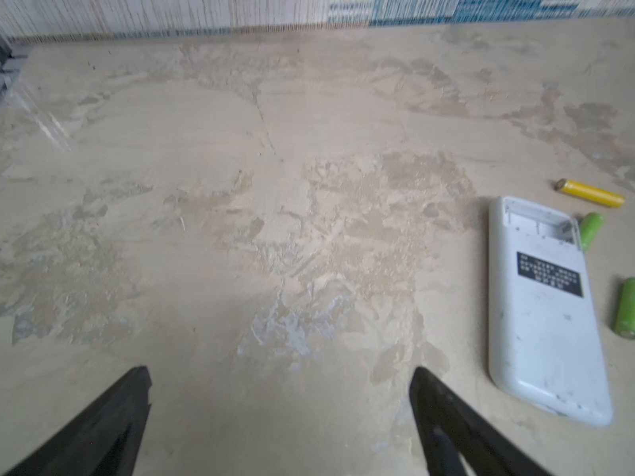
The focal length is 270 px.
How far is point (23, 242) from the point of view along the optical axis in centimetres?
16.2

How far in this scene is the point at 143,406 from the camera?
0.084m

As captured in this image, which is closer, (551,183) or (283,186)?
(283,186)

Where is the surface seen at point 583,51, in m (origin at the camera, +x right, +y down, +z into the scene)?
(0.335, -0.224, 0.391)

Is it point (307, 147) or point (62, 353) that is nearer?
point (62, 353)

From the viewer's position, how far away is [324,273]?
18.9 cm

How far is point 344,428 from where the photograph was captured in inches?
5.88

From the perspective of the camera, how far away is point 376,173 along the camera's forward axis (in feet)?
0.789

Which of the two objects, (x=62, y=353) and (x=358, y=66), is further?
(x=358, y=66)

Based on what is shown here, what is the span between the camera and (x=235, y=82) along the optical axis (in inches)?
10.89

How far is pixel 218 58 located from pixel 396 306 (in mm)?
312

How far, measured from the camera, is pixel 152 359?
14.6cm

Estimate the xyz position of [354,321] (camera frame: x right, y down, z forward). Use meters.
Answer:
(0.022, 0.049, 0.177)

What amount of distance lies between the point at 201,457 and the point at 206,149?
0.680ft

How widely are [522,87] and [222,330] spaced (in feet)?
1.300

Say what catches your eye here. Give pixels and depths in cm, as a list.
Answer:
- yellow battery (589, 192): 25.1 cm

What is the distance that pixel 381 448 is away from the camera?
5.86 inches

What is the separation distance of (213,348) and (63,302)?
4.02 inches
